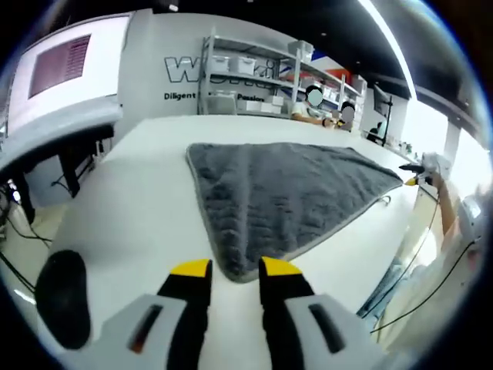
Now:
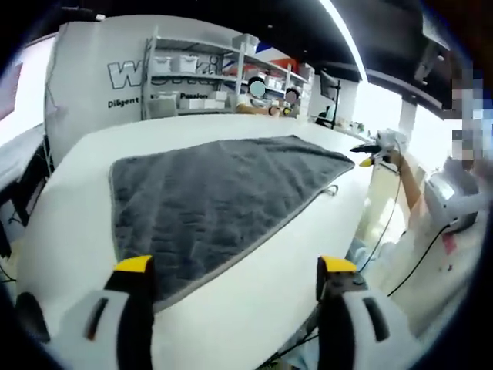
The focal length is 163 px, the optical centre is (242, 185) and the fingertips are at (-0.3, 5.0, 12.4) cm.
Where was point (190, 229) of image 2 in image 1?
[280, 210]
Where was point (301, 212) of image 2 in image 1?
[364, 212]
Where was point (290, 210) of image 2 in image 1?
[356, 208]
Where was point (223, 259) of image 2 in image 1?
[310, 237]
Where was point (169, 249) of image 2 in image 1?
[263, 224]
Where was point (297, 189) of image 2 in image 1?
[360, 193]
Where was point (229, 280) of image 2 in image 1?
[315, 256]
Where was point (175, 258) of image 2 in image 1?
[270, 232]
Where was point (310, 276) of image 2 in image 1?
[370, 267]
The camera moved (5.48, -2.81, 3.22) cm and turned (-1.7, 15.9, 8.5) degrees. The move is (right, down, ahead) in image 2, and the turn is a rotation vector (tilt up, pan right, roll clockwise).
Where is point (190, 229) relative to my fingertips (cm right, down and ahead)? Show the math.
Match in image 1: (280, 210)
Lens distortion: too large to triangulate
Depth ≈ 17.6 cm
Right of the camera ≈ -6.0 cm
Down from the camera ≈ 5.1 cm
Offset = (right, down, depth) - fingertips = (-6.0, 5.1, 17.6) - (-0.3, 5.0, 12.4) = (-5.7, 0.1, 5.2) cm
Would the fingertips close on that exact spot? no
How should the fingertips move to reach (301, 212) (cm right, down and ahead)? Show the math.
Match in image 1: (364, 212)
Lens distortion: significant, but it mostly cancels in the depth
Corrected for the turn = (364, 212) rotated by (1.7, -15.9, -8.5) degrees = (306, 191)
Shift in y = 191 - 212 = -21 px
Pixels from centre = 191 - 185 = 6 px
Depth = (focal length · move down - pixels from centre · move ahead) / shift = (163 · (-2.81) - 6 · 3.22) / (-21) = (-458.03 - 19.32) / (-21) = -477.35 / (-21) = 22.7 cm
Right of the camera ≈ 8.8 cm
Down from the camera ≈ 4.0 cm
Offset = (right, down, depth) - fingertips = (8.8, 4.0, 22.7) - (-0.3, 5.0, 12.4) = (9.1, -1.0, 10.3) cm
Would the fingertips close on that exact spot? no
